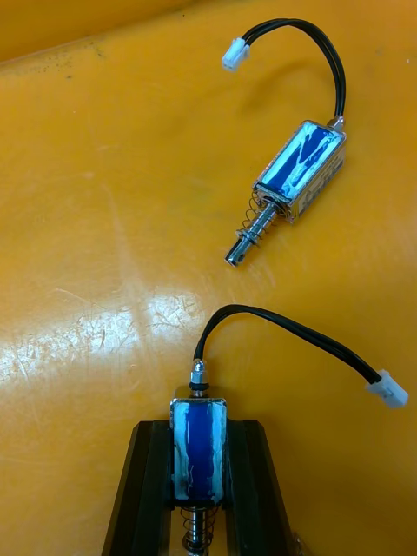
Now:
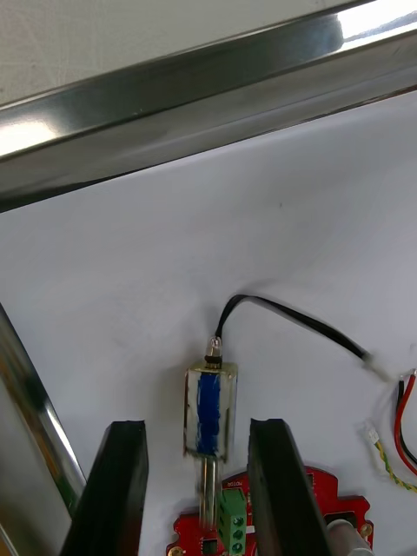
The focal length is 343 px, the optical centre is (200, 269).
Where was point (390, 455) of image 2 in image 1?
out of view
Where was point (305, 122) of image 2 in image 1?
out of view
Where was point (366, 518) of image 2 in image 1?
out of view
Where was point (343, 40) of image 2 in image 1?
out of view
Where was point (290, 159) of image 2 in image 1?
out of view
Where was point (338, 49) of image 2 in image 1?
out of view
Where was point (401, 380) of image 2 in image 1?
out of view
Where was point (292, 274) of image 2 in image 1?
out of view
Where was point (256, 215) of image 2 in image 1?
out of view
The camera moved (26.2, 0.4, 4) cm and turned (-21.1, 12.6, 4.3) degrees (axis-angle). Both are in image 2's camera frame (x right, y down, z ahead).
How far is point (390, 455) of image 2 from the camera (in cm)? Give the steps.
Match in image 1: out of view, so can't triangulate
Depth by eye ≈ 15.0 cm
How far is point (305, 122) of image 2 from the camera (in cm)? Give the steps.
Match in image 1: out of view, so can't triangulate
Depth by eye ≈ 11.8 cm
